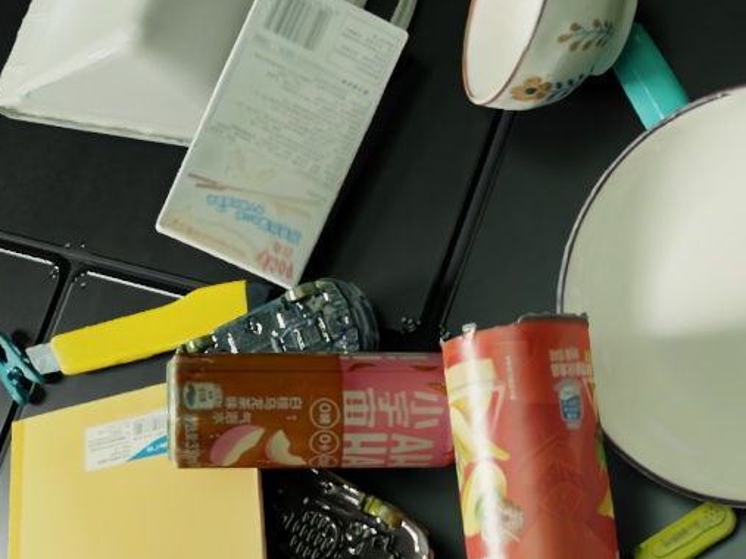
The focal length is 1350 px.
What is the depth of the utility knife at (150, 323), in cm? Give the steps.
Opposite edges: (32, 364), (270, 287)
Actual size parallel to the image plane ≈ 14.7 cm
Size in the image = √((270 − 32)² + (364 − 287)²) = 250 px
Distance from the camera = focal length × actual size / size in the image = 1350 × 14.7 / 250 = 79.4 cm
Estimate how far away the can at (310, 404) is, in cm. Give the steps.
Opposite edges: (168, 410), (448, 410)
Actual size parallel to the image plane ≈ 13.9 cm
Size in the image = 448 − 168 = 280 px
Distance from the camera = focal length × actual size / size in the image = 1350 × 13.9 / 280 = 67.0 cm
